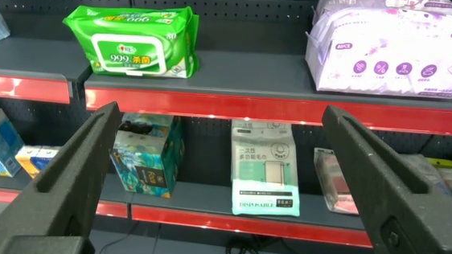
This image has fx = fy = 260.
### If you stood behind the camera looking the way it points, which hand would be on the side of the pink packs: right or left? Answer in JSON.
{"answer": "right"}

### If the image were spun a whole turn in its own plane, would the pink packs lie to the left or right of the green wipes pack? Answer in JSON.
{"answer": "right"}

